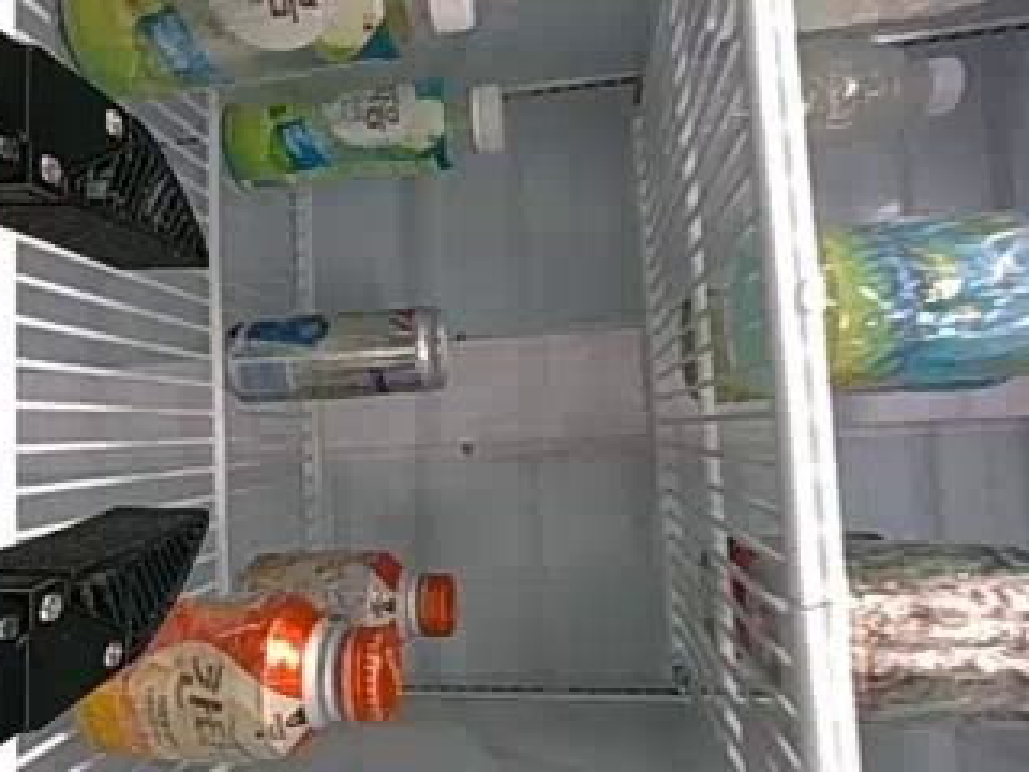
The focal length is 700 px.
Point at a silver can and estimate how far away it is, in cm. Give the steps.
Location: (339, 355)
Edges: (228, 363), (446, 349)
Size in pixels = √((446 − 228)² + (363 − 349)²) = 218 px
True size ≈ 13.4 cm
Depth = focal length × true size / size in pixels = 700 × 13.4 / 218 = 43.0 cm
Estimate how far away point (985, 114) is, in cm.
50.8
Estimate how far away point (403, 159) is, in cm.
43.5
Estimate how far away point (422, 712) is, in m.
0.505
